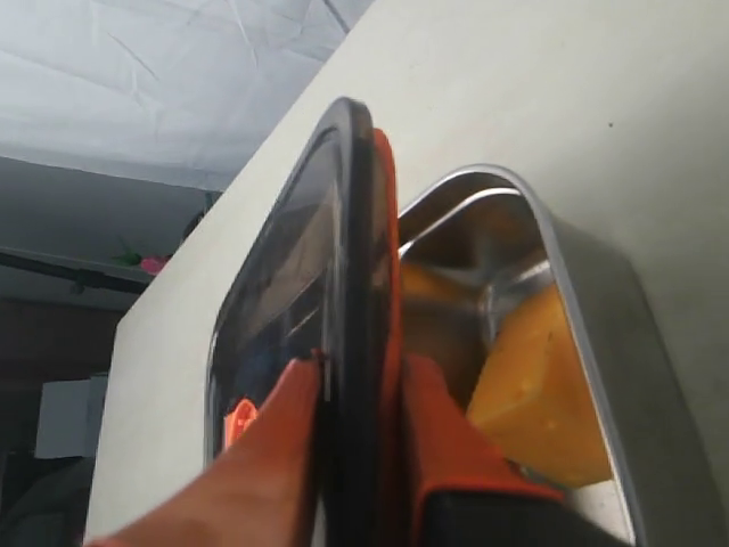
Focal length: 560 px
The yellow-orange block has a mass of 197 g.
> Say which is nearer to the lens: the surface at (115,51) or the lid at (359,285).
lid at (359,285)
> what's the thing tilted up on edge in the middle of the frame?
dark see-through lid with an orange edge
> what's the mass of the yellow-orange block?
197 g
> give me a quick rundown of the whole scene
Orange gripper fingers are at a dark, see-through lid with an orange edge, tilted up beside an open silver metal container. There's a yellow-orange block inside the container, which sits on an off-white surface. A pale sheet and a dark, cluttered area are in the background at left.
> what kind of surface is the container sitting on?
It's on a plain, off-white flat surface, like a tabletop.
